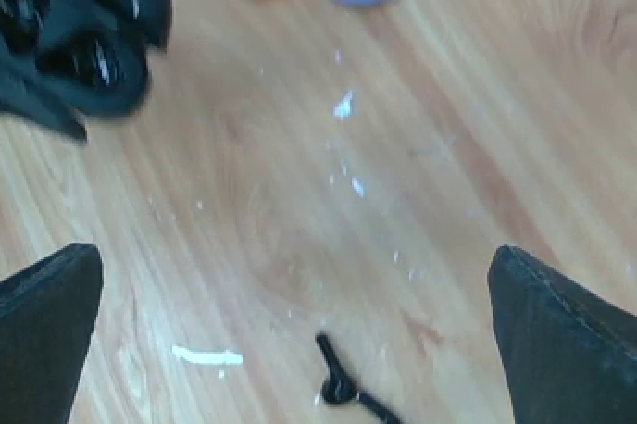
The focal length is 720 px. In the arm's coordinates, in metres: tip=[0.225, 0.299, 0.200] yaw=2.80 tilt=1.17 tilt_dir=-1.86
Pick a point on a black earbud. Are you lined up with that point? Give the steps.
Black earbud: at (339, 389)
Where the gripper would land if lowered straight down: (362, 336)
Offset right in the picture ≈ -0.010 m
Offset up in the picture ≈ -0.024 m
Picture right, in the arm's axes = (cos(yaw), sin(yaw)) = (cos(2.80), sin(2.80)) = (-0.942, 0.335)
Picture up, in the arm's axes = (-sin(yaw), cos(yaw)) = (-0.335, -0.942)
Move = offset right × picture right + offset up × picture up = -0.010 × (-0.942, 0.335) + (-0.024) × (-0.335, -0.942) = (0.017, 0.019) m
New position = tip + move = (0.225, 0.299) + (0.017, 0.019) = (0.242, 0.318) m
Distance to move = √(0.017² + 0.019²) = 0.025 m
Lined up (within 0.02 m)? 0.025 ≥ 0.02, so no
